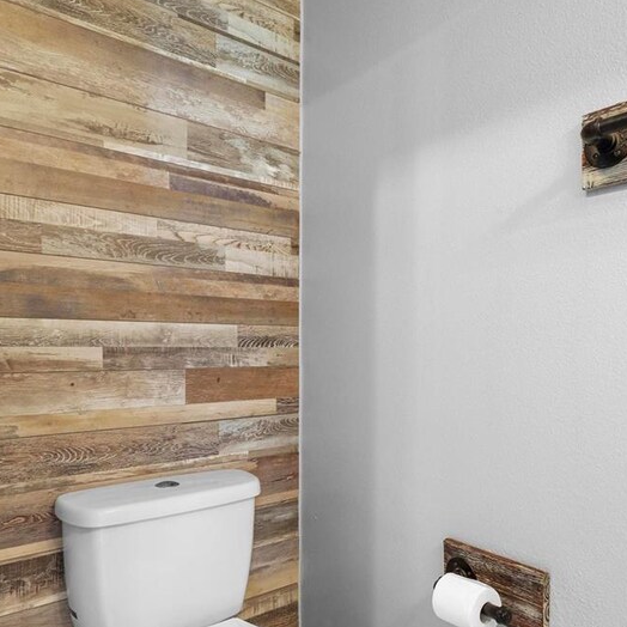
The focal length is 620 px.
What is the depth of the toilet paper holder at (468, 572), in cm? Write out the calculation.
Edge pixels: (448, 558), (506, 625)
True size ≈ 18.5 cm
Apparent size = √((506 − 448)² + (625 − 558)²) = 89 px
Distance = focal length × true size ÷ apparent size = 620 × 18.5 ÷ 89 = 128.9 cm
